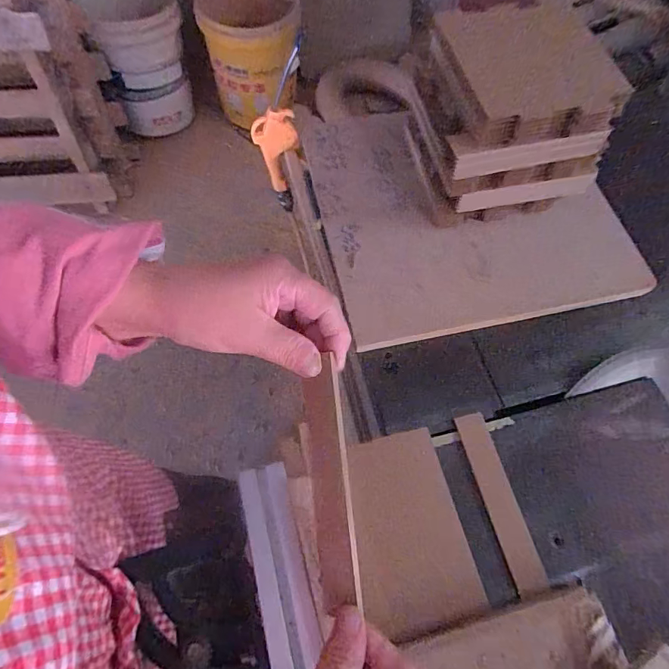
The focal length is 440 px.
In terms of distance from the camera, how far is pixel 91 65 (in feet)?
4.50

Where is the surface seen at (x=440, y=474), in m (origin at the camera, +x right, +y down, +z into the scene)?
(0.099, 0.132, 0.417)

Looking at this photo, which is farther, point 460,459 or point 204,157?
point 204,157

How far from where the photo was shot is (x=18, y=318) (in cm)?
24.9

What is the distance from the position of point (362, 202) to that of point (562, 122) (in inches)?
8.48

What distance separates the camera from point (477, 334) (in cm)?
46.7

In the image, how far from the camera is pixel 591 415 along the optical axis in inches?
17.10

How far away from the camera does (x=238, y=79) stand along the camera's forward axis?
1.49 meters

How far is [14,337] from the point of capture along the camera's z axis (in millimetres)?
251

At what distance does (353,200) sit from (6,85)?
130.3cm

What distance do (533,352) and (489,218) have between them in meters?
0.16

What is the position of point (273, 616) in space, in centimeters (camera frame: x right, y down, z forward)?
(-4.7, 21.6, 33.9)

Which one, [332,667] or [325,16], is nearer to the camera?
[332,667]

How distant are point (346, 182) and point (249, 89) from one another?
1202 mm

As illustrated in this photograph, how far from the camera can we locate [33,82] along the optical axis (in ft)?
4.02

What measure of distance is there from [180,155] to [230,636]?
161.2 cm

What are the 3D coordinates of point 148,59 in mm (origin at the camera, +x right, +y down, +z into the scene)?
(-590, -873, 1407)

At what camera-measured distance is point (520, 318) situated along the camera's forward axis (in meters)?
0.47

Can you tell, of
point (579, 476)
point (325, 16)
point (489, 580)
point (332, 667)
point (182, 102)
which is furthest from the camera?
point (182, 102)

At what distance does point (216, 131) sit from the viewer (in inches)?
63.93

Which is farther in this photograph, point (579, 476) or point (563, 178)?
point (563, 178)

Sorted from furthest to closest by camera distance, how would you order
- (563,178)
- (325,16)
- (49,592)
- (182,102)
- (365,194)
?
(182,102)
(325,16)
(365,194)
(563,178)
(49,592)

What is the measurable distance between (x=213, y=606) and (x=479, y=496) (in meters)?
0.25
